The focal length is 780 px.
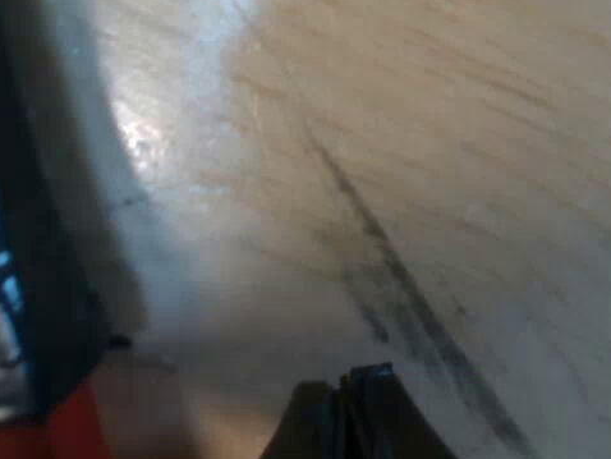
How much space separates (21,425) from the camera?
0.338 ft

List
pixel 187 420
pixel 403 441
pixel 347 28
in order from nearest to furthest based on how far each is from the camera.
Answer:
1. pixel 403 441
2. pixel 347 28
3. pixel 187 420

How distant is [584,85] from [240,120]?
2.01 inches

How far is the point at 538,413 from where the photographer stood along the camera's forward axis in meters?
0.13

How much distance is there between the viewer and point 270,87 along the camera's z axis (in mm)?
117

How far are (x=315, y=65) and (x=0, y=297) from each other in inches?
2.13

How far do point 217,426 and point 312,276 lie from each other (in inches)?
1.27

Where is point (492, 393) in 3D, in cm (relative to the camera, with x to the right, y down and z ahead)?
(3.1, 2.7, 12.9)

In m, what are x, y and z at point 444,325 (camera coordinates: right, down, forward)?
(0.023, 0.016, 0.126)

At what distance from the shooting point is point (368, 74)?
116mm

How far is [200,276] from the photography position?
4.99 inches

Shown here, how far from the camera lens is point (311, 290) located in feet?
0.41

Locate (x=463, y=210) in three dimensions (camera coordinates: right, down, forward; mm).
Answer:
(24, -3, 120)

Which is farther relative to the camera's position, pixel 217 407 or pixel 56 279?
pixel 217 407

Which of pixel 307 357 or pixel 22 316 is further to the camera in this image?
pixel 307 357

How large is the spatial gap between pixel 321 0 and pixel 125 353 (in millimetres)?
65

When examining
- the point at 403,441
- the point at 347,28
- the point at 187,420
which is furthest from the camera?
the point at 187,420

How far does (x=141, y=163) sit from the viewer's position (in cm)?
12.2

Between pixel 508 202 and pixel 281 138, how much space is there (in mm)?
36

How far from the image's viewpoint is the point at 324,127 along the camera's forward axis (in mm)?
118

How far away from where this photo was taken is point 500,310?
0.409ft

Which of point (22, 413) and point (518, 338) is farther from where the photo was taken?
point (518, 338)

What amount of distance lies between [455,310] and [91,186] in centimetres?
6.1
